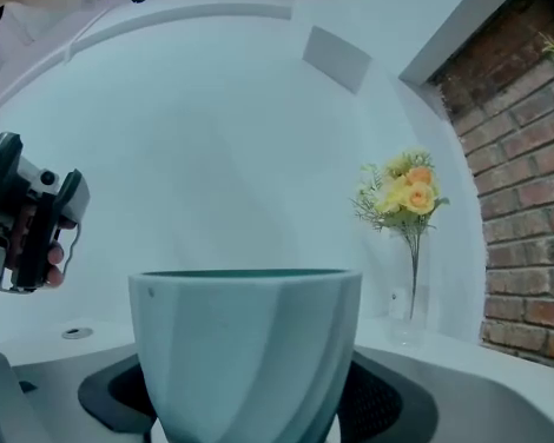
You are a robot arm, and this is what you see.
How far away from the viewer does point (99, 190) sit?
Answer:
about 12.6 inches
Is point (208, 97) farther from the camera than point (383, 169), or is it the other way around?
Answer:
point (208, 97)
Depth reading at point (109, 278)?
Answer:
about 11.0 inches
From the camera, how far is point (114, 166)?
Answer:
about 13.4 inches
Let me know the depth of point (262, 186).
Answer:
about 15.8 inches
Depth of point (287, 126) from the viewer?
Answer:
about 18.0 inches
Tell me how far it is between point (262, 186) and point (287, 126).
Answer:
about 7.5 inches
